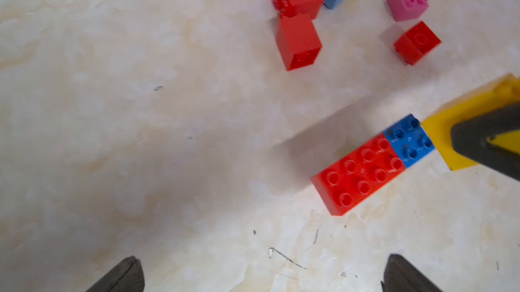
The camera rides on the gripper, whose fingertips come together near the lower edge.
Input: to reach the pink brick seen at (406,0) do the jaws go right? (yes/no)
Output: yes
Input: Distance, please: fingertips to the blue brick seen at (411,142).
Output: About 16.3 cm from the blue brick seen at (411,142).
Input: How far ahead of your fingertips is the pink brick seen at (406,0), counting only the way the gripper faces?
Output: About 25.9 cm.
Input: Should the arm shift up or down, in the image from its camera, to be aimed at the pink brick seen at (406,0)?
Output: Move up in the image.
